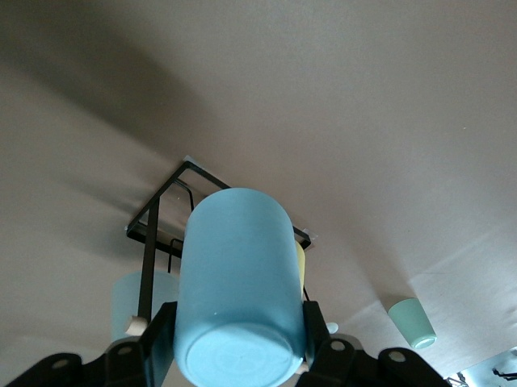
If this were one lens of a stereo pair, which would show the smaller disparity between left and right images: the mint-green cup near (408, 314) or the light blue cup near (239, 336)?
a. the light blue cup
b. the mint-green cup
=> b. the mint-green cup
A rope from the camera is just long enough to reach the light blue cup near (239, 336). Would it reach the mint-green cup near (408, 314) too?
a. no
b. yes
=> a. no
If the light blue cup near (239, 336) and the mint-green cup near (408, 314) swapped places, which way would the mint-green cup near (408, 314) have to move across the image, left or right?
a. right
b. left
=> b. left
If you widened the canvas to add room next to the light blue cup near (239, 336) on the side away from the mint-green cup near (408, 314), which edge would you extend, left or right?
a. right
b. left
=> b. left
